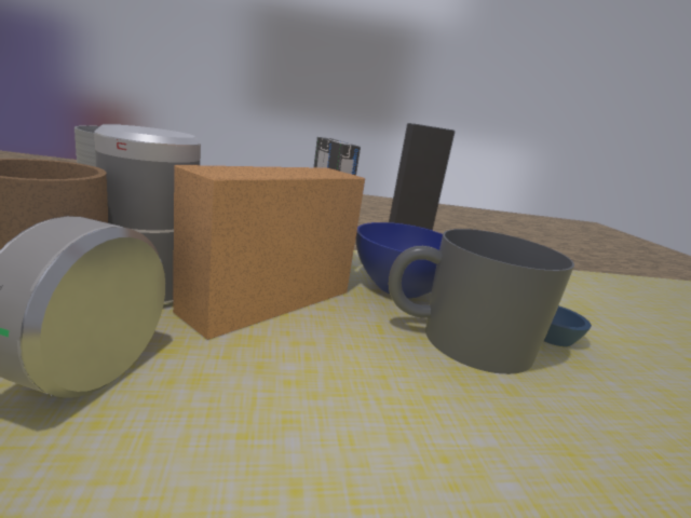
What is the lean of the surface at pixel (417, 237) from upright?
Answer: 11 degrees
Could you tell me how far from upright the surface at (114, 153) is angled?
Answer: 0 degrees
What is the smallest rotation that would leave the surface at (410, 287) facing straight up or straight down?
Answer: 52 degrees
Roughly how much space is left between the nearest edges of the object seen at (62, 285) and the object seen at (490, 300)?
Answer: 0.15 metres
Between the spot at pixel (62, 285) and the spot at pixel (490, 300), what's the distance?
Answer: 0.23 metres
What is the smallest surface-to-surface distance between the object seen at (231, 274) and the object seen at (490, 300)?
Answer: 0.06 metres
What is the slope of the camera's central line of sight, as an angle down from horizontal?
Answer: 19 degrees
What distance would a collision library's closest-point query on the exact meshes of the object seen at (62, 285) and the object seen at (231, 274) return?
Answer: 0.02 metres
